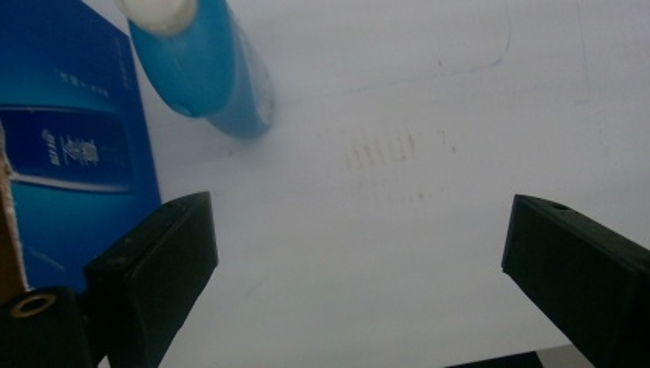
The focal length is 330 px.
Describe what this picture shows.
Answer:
Two dark gripper fingers reach over a marked white surface, with a blue bottle with a white cap near the top and a blue printed box at the left.
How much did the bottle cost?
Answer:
The photo doesn't show what the bottle cost, so I can't tell.
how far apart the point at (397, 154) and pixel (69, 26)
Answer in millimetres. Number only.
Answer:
305
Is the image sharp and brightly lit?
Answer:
No, it is rather dim and somewhat blurry.
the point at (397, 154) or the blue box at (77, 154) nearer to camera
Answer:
blue box
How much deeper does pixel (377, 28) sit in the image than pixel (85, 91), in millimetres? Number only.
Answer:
107
